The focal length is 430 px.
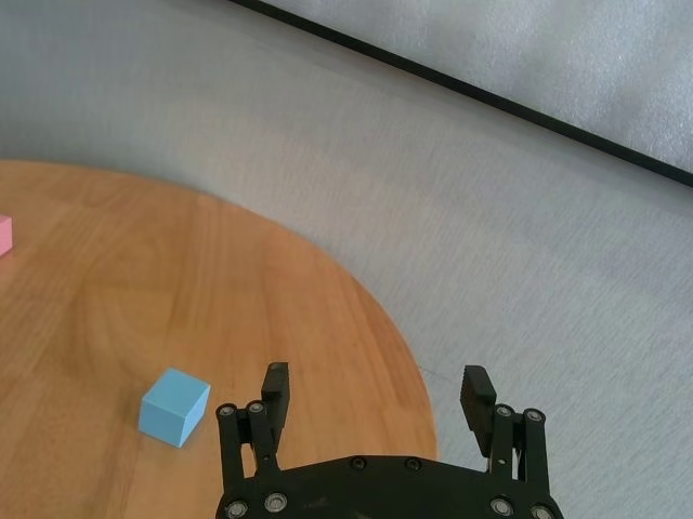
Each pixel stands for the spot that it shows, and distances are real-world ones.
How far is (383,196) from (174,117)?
0.986ft

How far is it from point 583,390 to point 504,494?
54.5 centimetres

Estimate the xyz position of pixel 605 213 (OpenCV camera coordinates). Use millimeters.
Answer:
(288, -54, 471)

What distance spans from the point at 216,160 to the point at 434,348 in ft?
1.296

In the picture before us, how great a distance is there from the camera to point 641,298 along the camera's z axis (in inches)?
19.47

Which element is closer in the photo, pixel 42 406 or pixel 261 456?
pixel 261 456

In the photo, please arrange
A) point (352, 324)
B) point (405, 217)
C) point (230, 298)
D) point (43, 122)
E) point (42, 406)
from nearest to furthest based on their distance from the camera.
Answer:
point (42, 406) → point (230, 298) → point (352, 324) → point (405, 217) → point (43, 122)

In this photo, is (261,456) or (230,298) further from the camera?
(230,298)

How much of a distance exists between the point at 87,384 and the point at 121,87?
451 millimetres

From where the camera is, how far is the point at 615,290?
0.499 m

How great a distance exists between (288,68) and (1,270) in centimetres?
35.7

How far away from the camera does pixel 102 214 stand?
1.514 feet

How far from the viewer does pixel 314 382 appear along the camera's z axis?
1.162 feet

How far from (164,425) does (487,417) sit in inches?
7.98

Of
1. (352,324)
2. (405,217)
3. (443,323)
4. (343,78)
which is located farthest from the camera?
(443,323)

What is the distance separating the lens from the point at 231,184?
58.4 centimetres

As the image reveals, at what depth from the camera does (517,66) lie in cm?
42.9

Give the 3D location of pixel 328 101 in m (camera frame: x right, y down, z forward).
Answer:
(-0.021, -0.192, 0.507)

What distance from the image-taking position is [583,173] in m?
0.463

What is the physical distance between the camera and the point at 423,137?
49.4 centimetres

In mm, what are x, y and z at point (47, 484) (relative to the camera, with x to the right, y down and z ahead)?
(-159, 119, 225)

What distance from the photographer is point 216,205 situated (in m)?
0.567

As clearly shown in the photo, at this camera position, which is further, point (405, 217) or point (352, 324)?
point (405, 217)
